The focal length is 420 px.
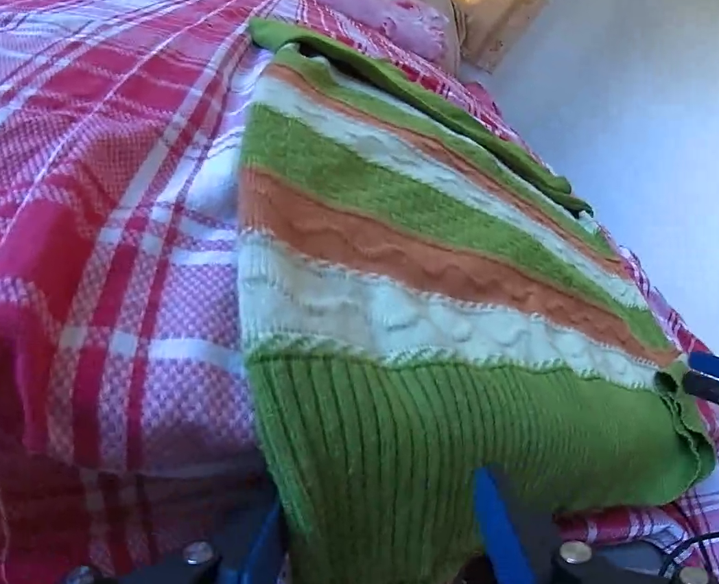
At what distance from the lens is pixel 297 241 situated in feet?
0.43

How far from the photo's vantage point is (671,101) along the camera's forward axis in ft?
4.71

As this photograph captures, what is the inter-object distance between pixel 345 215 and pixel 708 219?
175.5cm

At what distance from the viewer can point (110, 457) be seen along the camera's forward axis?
7.4 centimetres

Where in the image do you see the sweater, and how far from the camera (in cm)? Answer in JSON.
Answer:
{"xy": [399, 281], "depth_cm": 15.2}

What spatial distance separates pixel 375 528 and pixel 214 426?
53 millimetres

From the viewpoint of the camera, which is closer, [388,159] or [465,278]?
[465,278]

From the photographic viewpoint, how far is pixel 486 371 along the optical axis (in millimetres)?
143

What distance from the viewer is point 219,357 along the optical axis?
9.6 centimetres

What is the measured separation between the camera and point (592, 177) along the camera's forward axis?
182.3 cm

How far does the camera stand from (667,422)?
21.2cm

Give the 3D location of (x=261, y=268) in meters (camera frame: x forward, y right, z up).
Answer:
(0.115, -0.027, 0.007)

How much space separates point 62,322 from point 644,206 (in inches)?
78.72

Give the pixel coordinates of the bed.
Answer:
[22,170]

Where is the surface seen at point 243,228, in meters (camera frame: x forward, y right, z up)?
(0.121, -0.035, 0.019)

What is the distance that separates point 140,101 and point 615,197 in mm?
2032

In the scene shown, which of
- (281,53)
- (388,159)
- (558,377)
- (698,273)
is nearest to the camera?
(558,377)

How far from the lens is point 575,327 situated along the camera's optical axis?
219 millimetres

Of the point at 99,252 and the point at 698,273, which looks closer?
the point at 99,252
